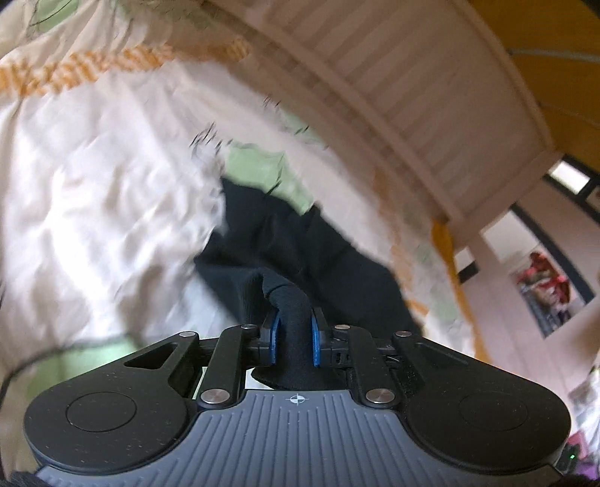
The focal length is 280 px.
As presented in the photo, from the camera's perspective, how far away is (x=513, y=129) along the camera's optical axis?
3.321 feet

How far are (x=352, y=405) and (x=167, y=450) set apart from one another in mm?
43

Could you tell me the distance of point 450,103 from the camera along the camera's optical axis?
40.21 inches

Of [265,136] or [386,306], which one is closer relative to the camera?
[386,306]

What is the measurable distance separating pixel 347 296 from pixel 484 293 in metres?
0.968

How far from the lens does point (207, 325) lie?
0.227 meters

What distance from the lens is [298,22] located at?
899 millimetres

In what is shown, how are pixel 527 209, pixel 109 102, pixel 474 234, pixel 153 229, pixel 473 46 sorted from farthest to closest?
pixel 474 234 → pixel 527 209 → pixel 473 46 → pixel 109 102 → pixel 153 229

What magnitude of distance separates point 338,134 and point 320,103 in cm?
17.1

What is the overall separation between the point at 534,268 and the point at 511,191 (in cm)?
52.7

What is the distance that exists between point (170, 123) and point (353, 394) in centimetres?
43.9

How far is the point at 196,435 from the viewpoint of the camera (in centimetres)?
4.6

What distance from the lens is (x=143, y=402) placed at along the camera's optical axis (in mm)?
53

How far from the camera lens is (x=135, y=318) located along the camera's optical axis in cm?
17.6

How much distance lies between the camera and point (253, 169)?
46.8 centimetres

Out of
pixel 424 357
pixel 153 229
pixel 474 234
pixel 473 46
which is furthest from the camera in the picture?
pixel 474 234

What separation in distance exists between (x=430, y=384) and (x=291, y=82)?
1.225 meters

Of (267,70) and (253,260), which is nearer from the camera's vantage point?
(253,260)

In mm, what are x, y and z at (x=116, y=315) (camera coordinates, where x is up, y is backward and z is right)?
(-46, -164, -127)

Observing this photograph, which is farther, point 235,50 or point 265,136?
point 235,50

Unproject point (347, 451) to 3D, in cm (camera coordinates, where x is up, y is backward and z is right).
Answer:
(-3.9, -4.4, 1.0)

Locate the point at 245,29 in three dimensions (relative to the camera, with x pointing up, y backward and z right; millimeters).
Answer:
(964, -917, -222)

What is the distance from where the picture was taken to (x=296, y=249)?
14.47 inches
